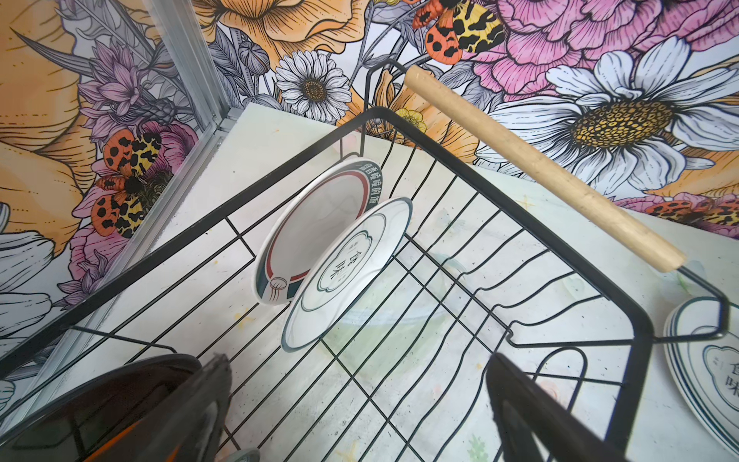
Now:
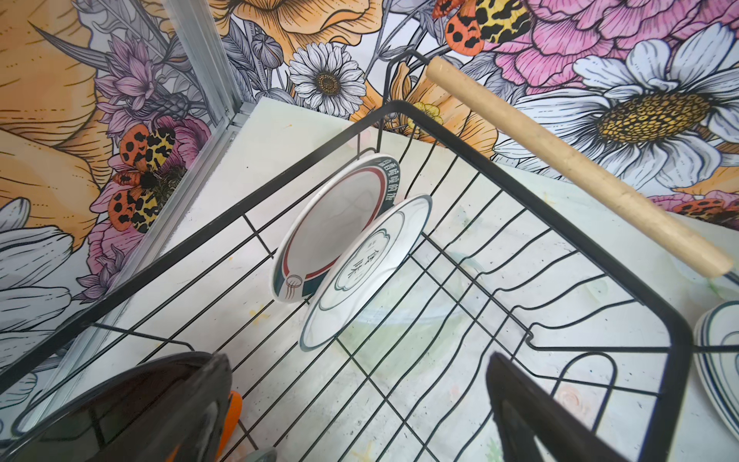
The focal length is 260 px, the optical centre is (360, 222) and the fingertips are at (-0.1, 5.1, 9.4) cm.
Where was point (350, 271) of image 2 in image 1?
[333, 272]
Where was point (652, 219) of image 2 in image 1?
[612, 218]
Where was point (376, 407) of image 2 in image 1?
[360, 407]
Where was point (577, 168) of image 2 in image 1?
[544, 171]
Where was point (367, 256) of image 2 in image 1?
[350, 258]
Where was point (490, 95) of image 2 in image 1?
[464, 102]
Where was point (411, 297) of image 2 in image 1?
[395, 298]
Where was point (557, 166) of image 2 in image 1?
[526, 169]
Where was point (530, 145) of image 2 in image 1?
[501, 150]
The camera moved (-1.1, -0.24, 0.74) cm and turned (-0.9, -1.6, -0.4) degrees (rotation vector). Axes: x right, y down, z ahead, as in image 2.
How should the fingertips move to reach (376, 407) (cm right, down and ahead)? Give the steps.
Same point in image 1: (360, 407)
Lens distortion: small
Without the rotation = (360, 407) rotated by (0.9, 1.6, 0.4) degrees = (366, 401)
Disparity in x = 366 − 376 = -10 px
Pixels from centre = 366 − 360 = 6 px
Depth = (focal length × move right − pixels from centre × move ahead) ÷ disparity = (260 × (-1.1) − 6 × 0.74) ÷ (-10) = (-286 − 4.44) ÷ (-10) = -290.44 ÷ (-10) = 29.0 cm
Right of the camera ≈ 1.8 cm
Down from the camera ≈ 19.4 cm
From the fingertips = (right, down, depth) − fingertips = (1.8, 19.4, 29.0) − (-0.1, 5.1, 9.4) = (1.9, 14.3, 19.6) cm
Between the fingers? no
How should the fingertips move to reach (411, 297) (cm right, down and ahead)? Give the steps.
Same point in image 1: (395, 298)
Lens distortion: small
Without the rotation = (395, 298) rotated by (0.9, 1.6, 0.4) degrees = (402, 294)
Disparity in x = 402 − 411 = -9 px, too small to triangulate
Depth by eye ≈ 34.0 cm
Right of the camera ≈ 6.7 cm
Down from the camera ≈ 9.2 cm
From the fingertips = (right, down, depth) − fingertips = (6.7, 9.2, 34.0) − (-0.1, 5.1, 9.4) = (6.8, 4.1, 24.6) cm
Between the fingers? no
